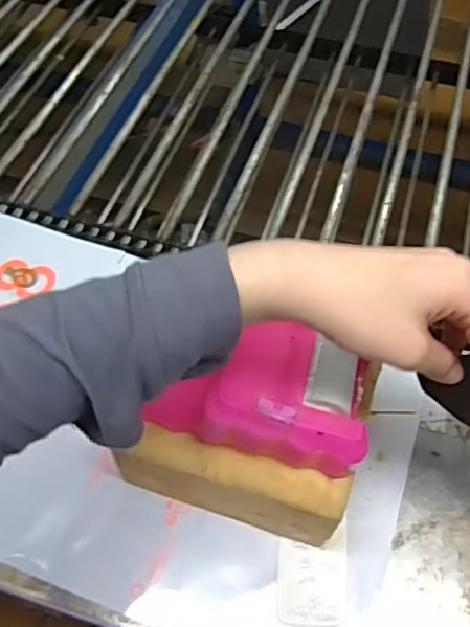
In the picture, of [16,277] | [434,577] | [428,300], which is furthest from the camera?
[16,277]

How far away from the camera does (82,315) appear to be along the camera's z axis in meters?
0.277

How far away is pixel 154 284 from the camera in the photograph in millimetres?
276

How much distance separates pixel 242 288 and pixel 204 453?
189mm

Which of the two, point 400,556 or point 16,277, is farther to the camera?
point 16,277

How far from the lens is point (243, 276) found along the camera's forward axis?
0.274 metres

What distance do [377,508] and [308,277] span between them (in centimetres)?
28.8

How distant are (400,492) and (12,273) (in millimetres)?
425

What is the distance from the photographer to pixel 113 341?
27.7cm

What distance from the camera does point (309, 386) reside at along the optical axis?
1.289ft

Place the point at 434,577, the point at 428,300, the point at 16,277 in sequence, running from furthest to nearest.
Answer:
the point at 16,277 → the point at 434,577 → the point at 428,300

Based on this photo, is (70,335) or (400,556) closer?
(70,335)

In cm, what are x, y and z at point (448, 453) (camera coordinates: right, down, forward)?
(18.4, 11.9, 51.3)

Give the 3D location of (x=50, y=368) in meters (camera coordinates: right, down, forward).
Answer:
(-0.080, 0.023, 0.274)

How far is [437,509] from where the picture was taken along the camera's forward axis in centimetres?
49.2

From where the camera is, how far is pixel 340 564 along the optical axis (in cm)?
47.3

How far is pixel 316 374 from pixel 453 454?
0.648 ft

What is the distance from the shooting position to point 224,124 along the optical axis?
73.5cm

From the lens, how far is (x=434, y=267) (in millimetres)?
271

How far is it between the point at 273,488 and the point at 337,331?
17.0 cm

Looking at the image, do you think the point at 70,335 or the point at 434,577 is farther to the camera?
the point at 434,577

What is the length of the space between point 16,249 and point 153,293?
41.8 cm

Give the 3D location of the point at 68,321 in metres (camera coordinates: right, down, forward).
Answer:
(-0.073, 0.003, 0.275)
